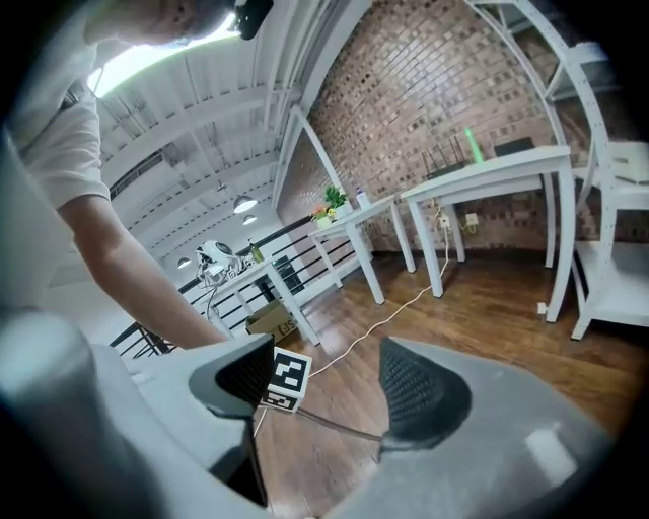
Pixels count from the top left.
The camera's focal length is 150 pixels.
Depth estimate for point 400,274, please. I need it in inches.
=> Around 57.7 inches.
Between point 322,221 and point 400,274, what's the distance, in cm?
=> Roughly 92.8 centimeters.
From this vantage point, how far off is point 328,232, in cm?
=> 132.7 centimeters.
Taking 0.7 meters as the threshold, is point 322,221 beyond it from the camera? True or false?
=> true
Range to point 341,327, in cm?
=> Its depth is about 117.1 centimeters.
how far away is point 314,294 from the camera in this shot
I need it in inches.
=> 78.9 inches, roughly.
